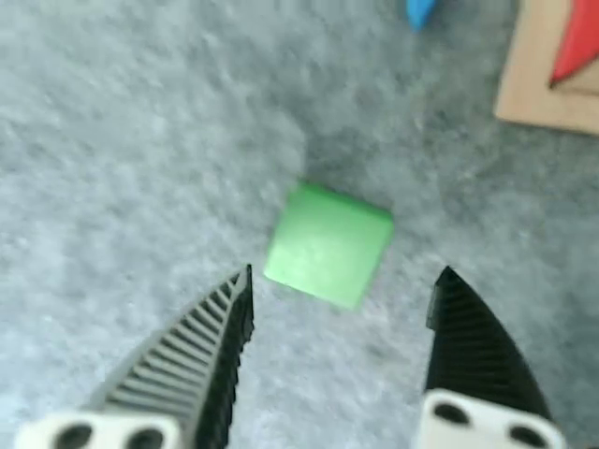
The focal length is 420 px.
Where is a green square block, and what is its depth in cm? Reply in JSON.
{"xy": [331, 238], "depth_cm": 13.3}
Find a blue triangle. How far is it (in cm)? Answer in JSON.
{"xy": [416, 21], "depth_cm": 11.6}
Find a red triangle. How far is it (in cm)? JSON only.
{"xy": [578, 50], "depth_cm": 11.3}
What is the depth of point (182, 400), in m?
0.078
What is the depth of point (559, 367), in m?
0.155
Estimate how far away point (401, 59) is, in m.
0.126
